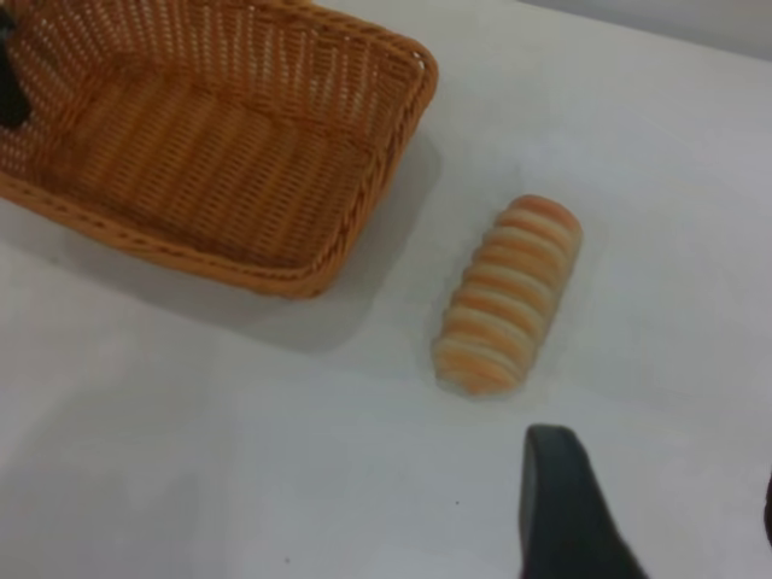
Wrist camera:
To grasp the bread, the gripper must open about 60 millimetres.
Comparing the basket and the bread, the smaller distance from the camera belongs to the bread.
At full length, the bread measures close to 141 millimetres.
